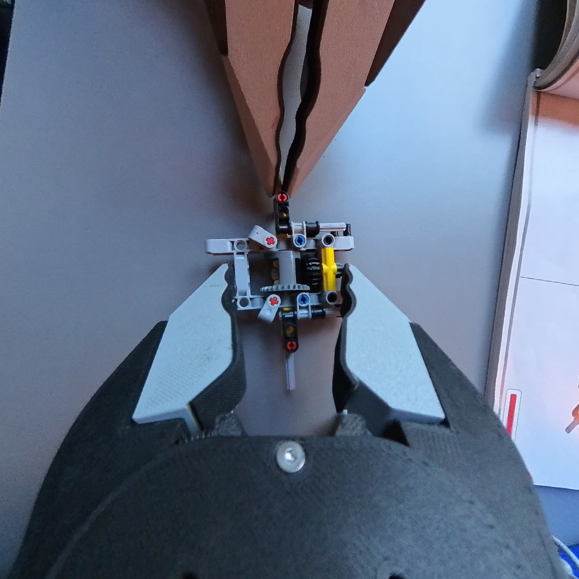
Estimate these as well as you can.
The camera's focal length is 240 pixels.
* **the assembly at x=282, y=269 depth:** 13.5cm
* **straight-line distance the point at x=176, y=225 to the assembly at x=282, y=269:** 7.6cm
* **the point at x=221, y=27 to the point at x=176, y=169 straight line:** 8.2cm
